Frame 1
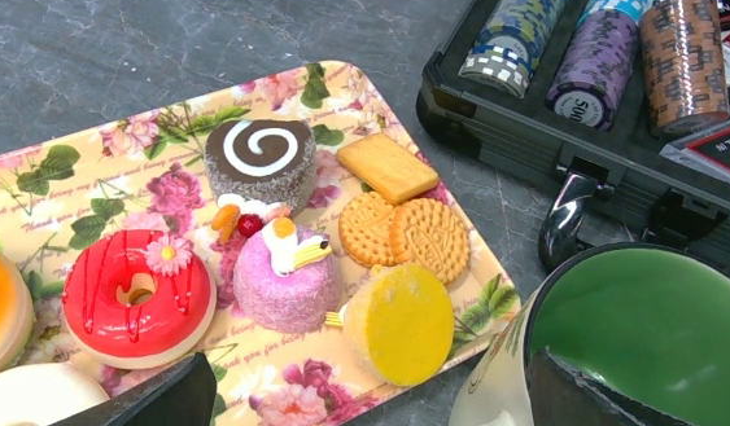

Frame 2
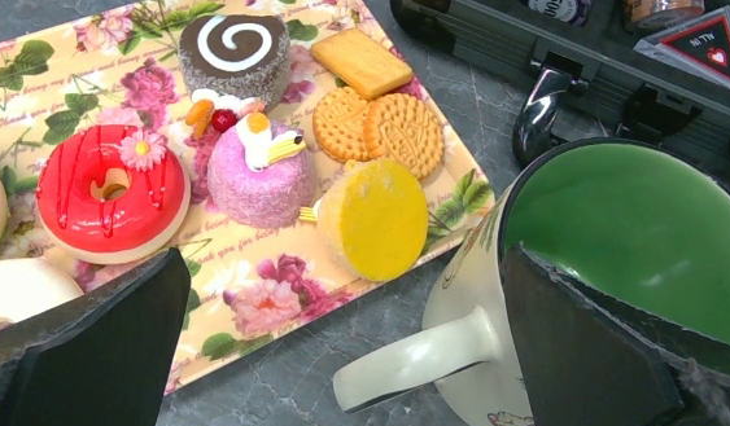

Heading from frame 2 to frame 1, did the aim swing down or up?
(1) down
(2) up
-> (2)
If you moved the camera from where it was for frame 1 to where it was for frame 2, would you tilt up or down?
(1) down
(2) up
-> (1)
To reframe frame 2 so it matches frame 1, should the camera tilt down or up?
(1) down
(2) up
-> (2)
